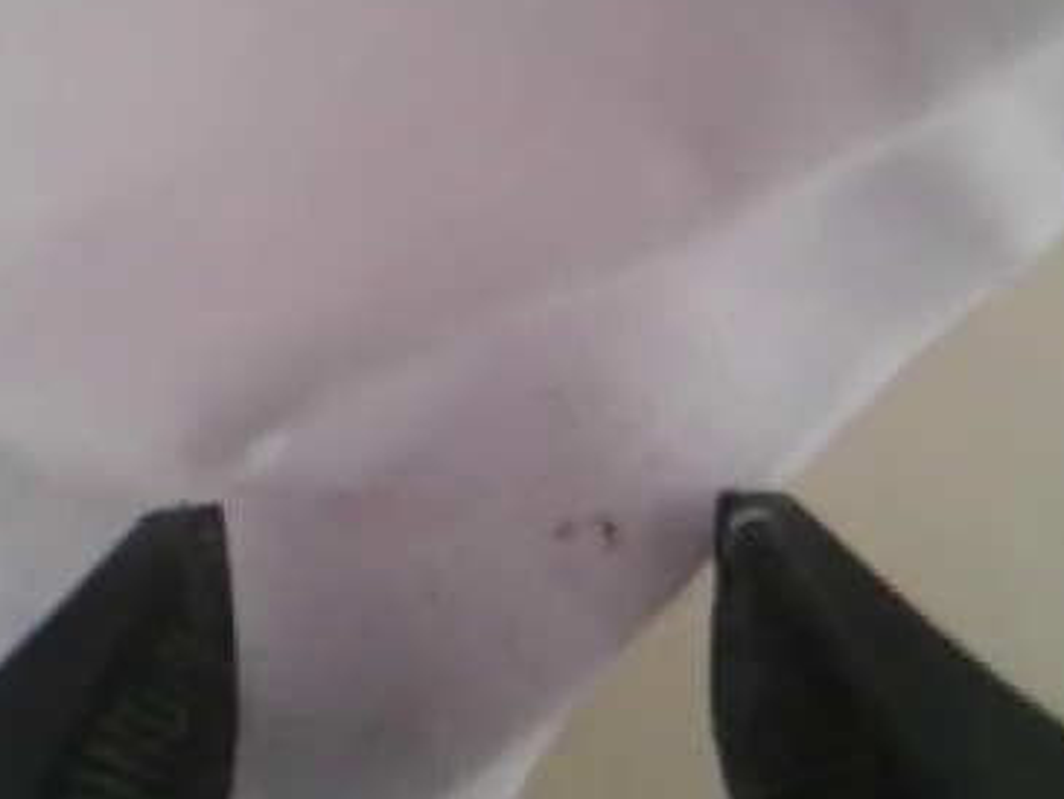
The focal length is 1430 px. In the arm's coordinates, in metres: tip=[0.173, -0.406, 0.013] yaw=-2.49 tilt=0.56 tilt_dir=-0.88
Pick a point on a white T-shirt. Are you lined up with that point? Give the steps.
White T-shirt: at (400, 173)
Where the gripper would land: (472, 593)
Gap right in the image ≈ -0.007 m
Gap up in the image ≈ 0.043 m
Image right, in the arm's axes = (cos(yaw), sin(yaw)) = (cos(-2.49), sin(-2.49)) = (-0.795, -0.606)
Image up, in the arm's axes = (-sin(yaw), cos(yaw)) = (0.606, -0.795)
Move = gap right * image right + gap up * image up = -0.007 * (-0.795, -0.606) + 0.043 * (0.606, -0.795) = (0.032, -0.030) m
Goal = tip + move = (0.173, -0.406) + (0.032, -0.030) = (0.205, -0.436) m
Distance to move = sqrt(0.032^2 + (-0.030)^2) = 0.044 m
Lined up (within 0.02 m)? 0.044 >= 0.02, so no
